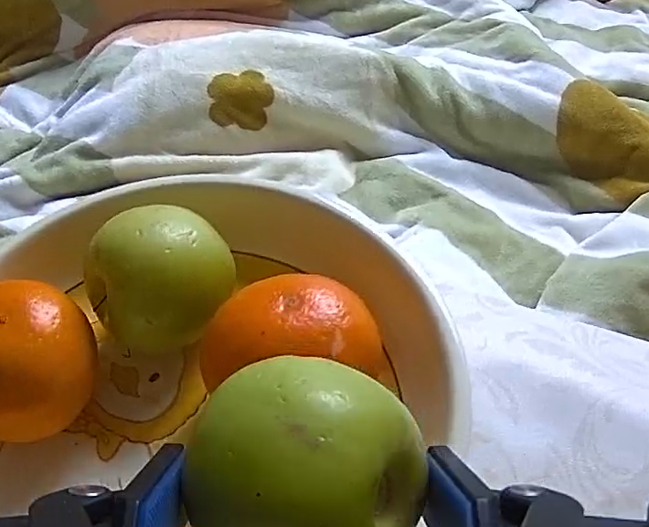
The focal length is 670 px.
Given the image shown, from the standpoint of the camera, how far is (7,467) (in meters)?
0.214

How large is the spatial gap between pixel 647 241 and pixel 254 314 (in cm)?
36.1

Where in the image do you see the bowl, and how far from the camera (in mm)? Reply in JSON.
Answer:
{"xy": [440, 321], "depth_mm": 218}

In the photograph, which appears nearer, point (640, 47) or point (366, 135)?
point (366, 135)

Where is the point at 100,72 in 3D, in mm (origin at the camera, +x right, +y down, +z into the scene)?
(-230, -200, 662)

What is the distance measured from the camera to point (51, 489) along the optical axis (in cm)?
21.0

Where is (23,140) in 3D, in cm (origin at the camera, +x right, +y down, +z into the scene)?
(-31.2, -13.2, 65.5)

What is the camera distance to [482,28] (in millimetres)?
677

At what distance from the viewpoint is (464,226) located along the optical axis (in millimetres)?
534

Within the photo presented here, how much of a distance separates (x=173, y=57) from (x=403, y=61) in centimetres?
22.1

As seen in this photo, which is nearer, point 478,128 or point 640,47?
point 478,128

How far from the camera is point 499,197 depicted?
0.567 metres

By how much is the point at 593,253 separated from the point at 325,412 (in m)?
0.414

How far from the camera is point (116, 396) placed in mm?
234

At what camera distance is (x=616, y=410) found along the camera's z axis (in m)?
0.231

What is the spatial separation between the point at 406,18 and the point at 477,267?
351 mm

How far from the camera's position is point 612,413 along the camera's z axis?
0.230 m

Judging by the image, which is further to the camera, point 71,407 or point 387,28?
point 387,28

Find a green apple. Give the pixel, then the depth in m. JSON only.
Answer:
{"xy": [307, 477], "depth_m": 0.108}
